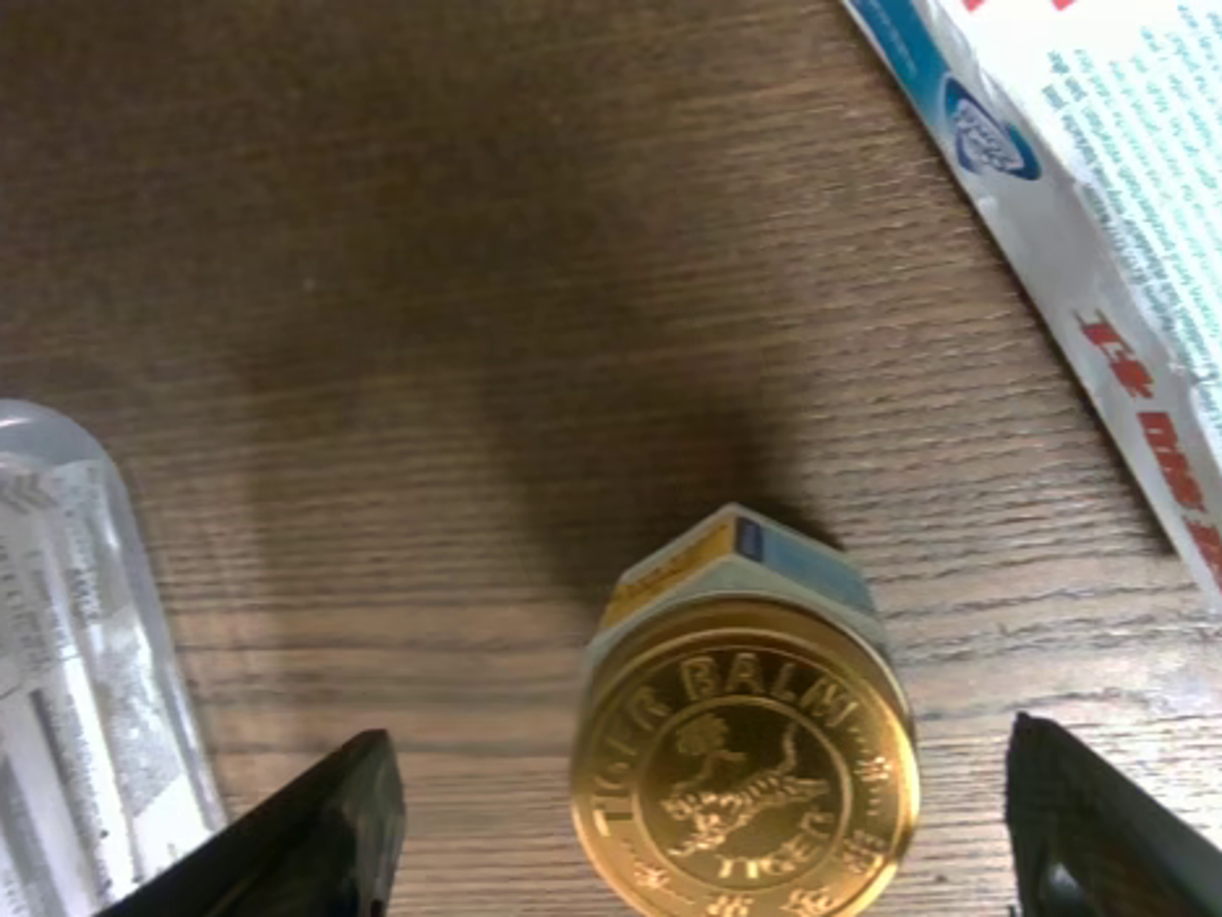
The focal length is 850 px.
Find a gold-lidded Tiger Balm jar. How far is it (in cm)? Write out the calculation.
Pixel: (742, 756)
Edge pixels: (583, 722), (909, 722)
Apparent size = 909 - 583 = 326 px
Real size ≈ 3.5 cm
Distance = focal length * real size / apparent size = 850 * 3.5 / 326 = 9.1 cm
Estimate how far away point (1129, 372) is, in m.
0.113
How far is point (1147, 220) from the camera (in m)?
0.096
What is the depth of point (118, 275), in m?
0.143
